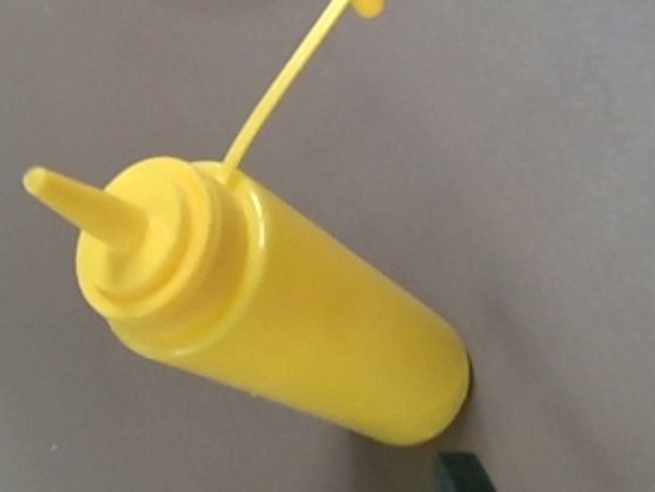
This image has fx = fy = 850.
How far away does the surface at 1,392 sit from the point where this was shot? Answer in inches. Answer: 15.4 inches
How far away does the surface at 612,151 sit from the point where this was shot? Answer in inches. Answer: 11.6 inches
How far away does the surface at 27,141 sit from the point where this was shot? Answer in inches. Answer: 17.4 inches
How far away does the surface at 577,425 sit from the point where this was shot? Answer in inches. Answer: 10.7 inches
How far away does the surface at 236,101 sit from the point where this was shot? Answer in inches. Answer: 15.1 inches
How far away does the surface at 649,57 sit from the point where this was shot? Answer in inches. Answer: 11.8 inches
Estimate the true distance between the surface at 577,425 and the surface at 236,101. Answer in inches. Answer: 7.9 inches
Are the camera and the surface at 337,379 separated by more than 21 inches? Answer: no
